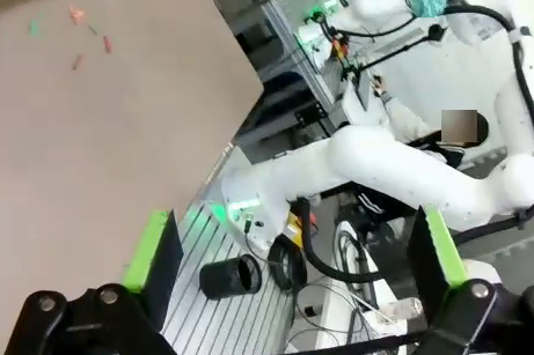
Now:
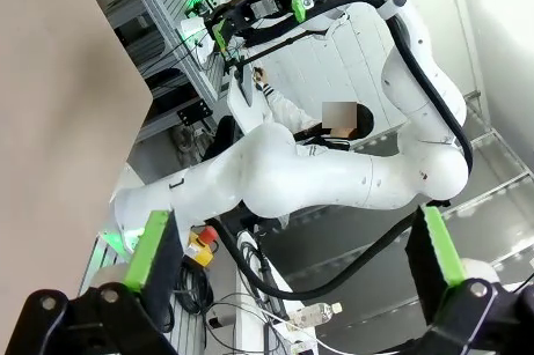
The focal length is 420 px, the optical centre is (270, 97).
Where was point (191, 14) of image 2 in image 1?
[309, 21]
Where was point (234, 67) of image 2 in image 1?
[352, 73]
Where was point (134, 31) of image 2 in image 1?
[258, 39]
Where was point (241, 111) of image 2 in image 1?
[356, 115]
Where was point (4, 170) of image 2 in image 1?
[121, 126]
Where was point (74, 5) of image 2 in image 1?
[192, 3]
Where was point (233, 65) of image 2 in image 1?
[351, 71]
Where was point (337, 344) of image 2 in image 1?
hidden
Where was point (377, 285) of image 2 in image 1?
hidden
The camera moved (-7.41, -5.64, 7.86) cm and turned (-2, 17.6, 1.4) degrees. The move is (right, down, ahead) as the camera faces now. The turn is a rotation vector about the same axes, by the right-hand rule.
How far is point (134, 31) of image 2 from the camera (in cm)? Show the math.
Same point in image 1: (258, 39)
Lens distortion: too large to triangulate
Estimated depth: about 246.6 cm
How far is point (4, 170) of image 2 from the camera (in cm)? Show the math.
Same point in image 1: (121, 126)
Lens distortion: too large to triangulate
Estimated depth: about 42.4 cm
